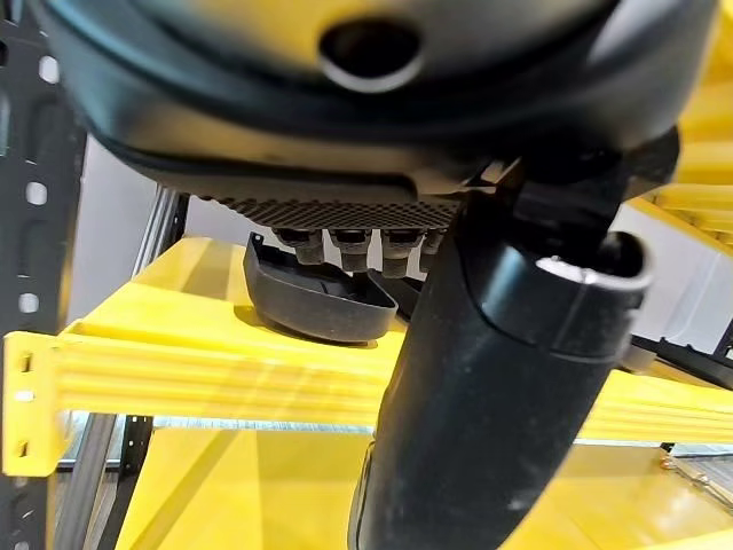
Measured in 3D, the distance from point x=534, y=41 to point x=351, y=197 is four centimetres.
Judging by eye, point x=529, y=427 is seven centimetres from the camera.
In the comparison between point x=534, y=41 and point x=562, y=358, the closer to the camera is point x=534, y=41.
The 3D distance between point x=607, y=201 and point x=529, y=427 comes to five centimetres.
